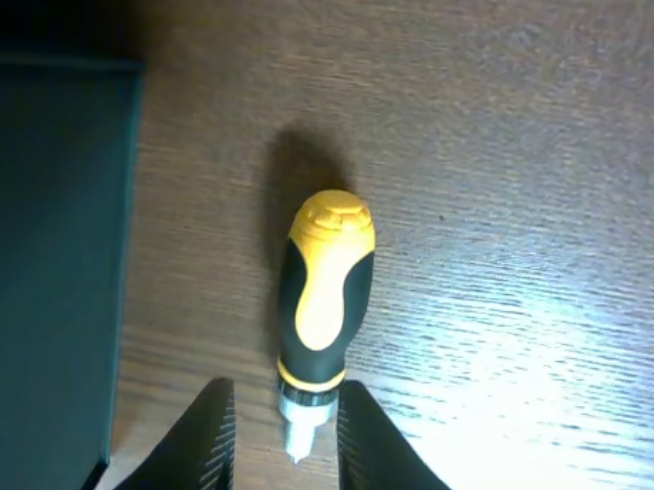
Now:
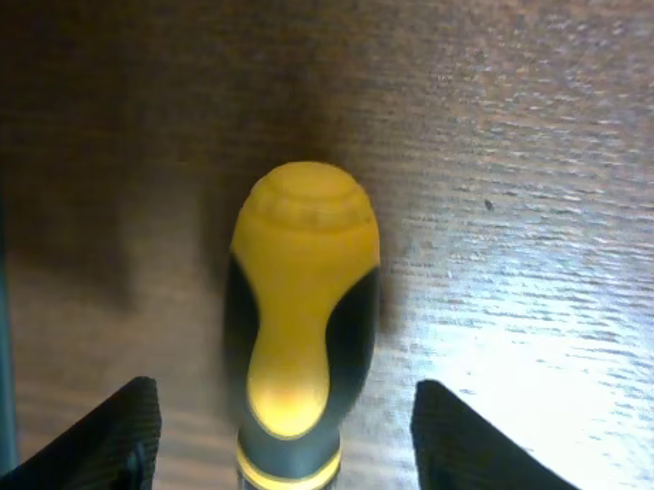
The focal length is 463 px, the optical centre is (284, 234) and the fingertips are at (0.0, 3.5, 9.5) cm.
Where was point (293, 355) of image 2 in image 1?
[324, 300]
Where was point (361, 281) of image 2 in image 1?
[364, 261]
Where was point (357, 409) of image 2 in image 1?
[356, 347]
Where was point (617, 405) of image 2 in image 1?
[522, 349]
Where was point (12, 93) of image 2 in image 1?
[149, 135]
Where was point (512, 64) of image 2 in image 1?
[456, 136]
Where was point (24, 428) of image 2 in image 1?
[126, 357]
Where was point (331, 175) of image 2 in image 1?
[349, 199]
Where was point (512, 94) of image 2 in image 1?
[456, 153]
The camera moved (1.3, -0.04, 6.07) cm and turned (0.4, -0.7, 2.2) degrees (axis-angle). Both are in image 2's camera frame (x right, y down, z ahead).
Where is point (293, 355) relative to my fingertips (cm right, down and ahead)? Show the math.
Same point in image 1: (324, 300)
Lens distortion: small
With the camera's turn undone = (324, 300) rotated by (-0.4, 0.7, -2.2) degrees = (332, 302)
Disparity in y = 302 - 355 = -53 px
Pixels from centre = 302 - 234 = 68 px
Depth = (focal length * move down - pixels from centre * move ahead) / disparity = (463 * (-0.04) - 68 * 6.07) / (-53) = (-18.52 - 412.76) / (-53) = -431.28 / (-53) = 8.1 cm
Right of the camera = (x - centre x) * depth / focal length = (293 - 284) * 8.1 / 463 = 0.2 cm
Down from the camera = (y - centre y) * depth / focal length = (355 - 234) * 8.1 / 463 = 2.1 cm
Offset = (right, down, depth) - fingertips = (0.2, 2.1, 8.1) - (0.0, 3.5, 9.5) = (0.2, -1.4, -1.4) cm
Between the fingers? maybe
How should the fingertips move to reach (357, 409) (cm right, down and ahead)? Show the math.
Same point in image 1: (356, 347)
Lens distortion: small
With the camera's turn undone = (356, 347) rotated by (-0.4, 0.7, -2.2) degrees = (366, 348)
Disparity in y = 348 - 409 = -61 px
Pixels from centre = 348 - 234 = 114 px
Depth = (focal length * move down - pixels from centre * move ahead) / disparity = (463 * (-0.04) - 114 * 6.07) / (-61) = (-18.52 - 691.98) / (-61) = -710.5 / (-61) = 11.6 cm
Right of the camera = (x - centre x) * depth / focal length = (357 - 284) * 11.6 / 463 = 1.8 cm
Down from the camera = (y - centre y) * depth / focal length = (409 - 234) * 11.6 / 463 = 4.4 cm
Offset = (right, down, depth) - fingertips = (1.8, 4.4, 11.6) - (0.0, 3.5, 9.5) = (1.8, 0.9, 2.1) cm
Between the fingers? no
